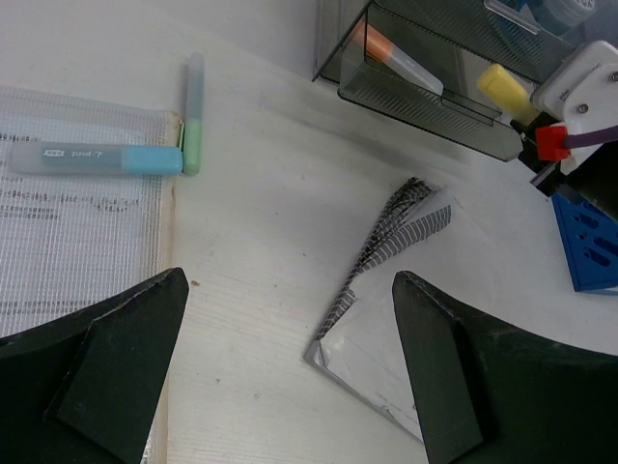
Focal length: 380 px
**If I crop the image to keep only what lies left of the gripper, will the orange-capped pen @ 391,60 still be in the crop?**
no

**If the gripper ignored the item closer to the image's top edge, which of the orange-capped pen @ 391,60 or the blue highlighter @ 97,158 would it pick?**
the blue highlighter

**If someone wants the gripper to back off from the blue highlighter @ 97,158, which way, left or right, should they move it in the camera's view?**
right

**Split the photo with one vertical cut so the orange-capped pen @ 391,60 and the blue highlighter @ 97,158 land in different parts: is the orange-capped pen @ 391,60 in the left or right part?**
right

